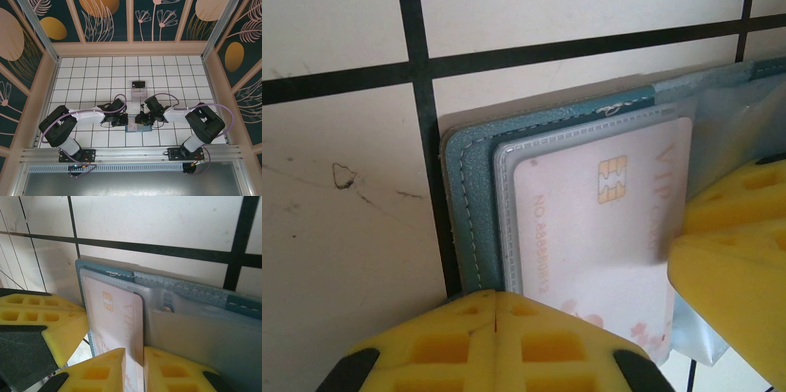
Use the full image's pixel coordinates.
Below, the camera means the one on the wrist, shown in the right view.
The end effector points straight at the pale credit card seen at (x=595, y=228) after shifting 2.6 centimeters right and 1.7 centimeters up.
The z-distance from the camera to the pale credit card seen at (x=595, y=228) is 9.5 centimeters.
